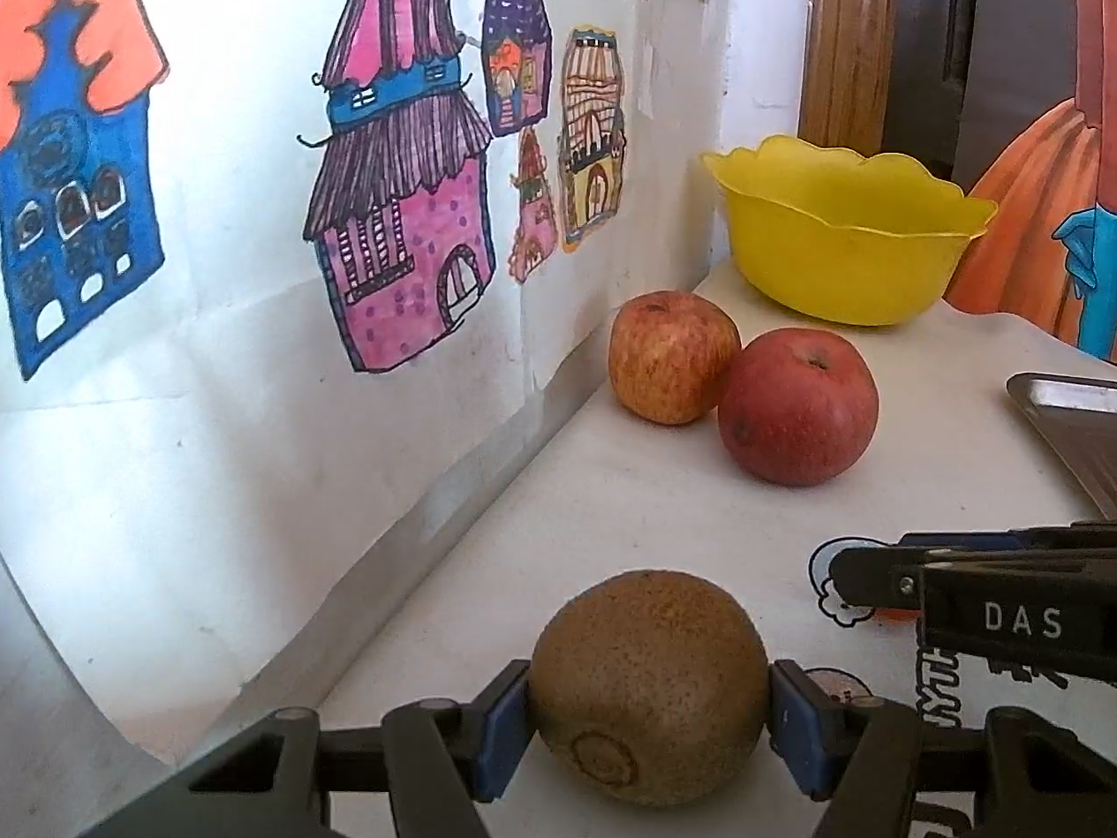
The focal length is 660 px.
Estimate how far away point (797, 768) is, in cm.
11.3
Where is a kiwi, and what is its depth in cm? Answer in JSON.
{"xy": [649, 674], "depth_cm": 12.5}
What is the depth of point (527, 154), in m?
0.209
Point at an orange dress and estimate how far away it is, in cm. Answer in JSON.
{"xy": [1096, 147], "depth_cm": 59.6}
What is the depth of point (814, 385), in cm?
24.9
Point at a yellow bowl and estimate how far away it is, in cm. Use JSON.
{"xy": [841, 235], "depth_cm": 37.0}
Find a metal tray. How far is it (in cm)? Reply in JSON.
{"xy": [1115, 434], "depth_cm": 34.7}
